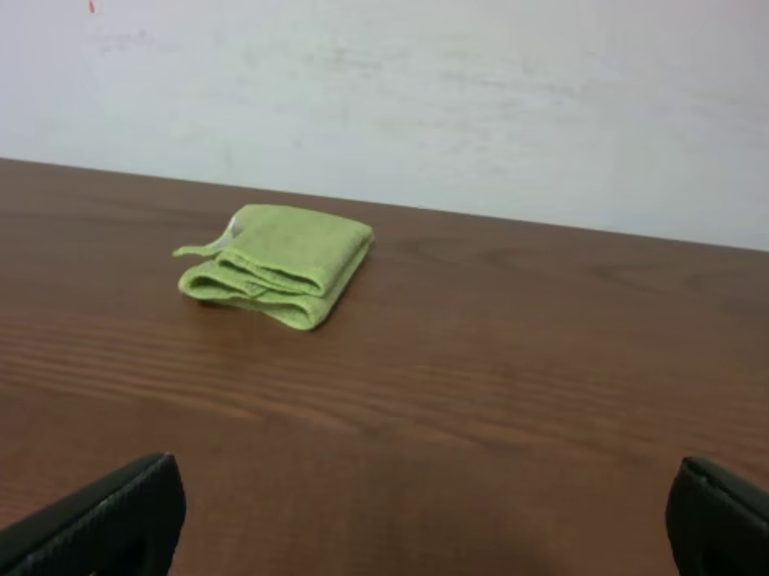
- forward fingertip travel left to the lime-green cloth @ (x=284, y=255) (cm): 31.9
- the lime-green cloth @ (x=284, y=255) side relative to gripper (left/right): left
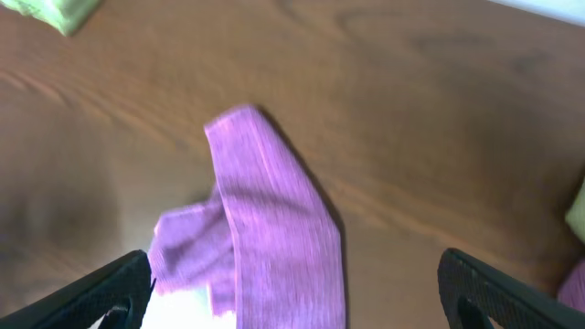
- forward fingertip travel left to the violet-purple cloth @ (x=249, y=243) (cm): 19.5
- the violet-purple cloth @ (x=249, y=243) side relative to gripper (left/right): left
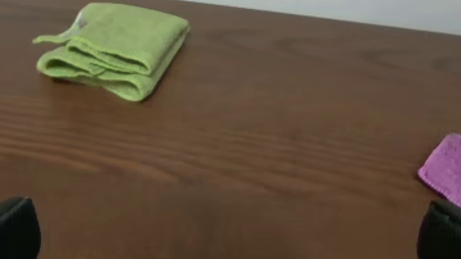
- forward fingertip travel left to the lime-green cloth @ (x=122, y=41) (cm): 32.3
- the lime-green cloth @ (x=122, y=41) side relative to gripper (left/right): left
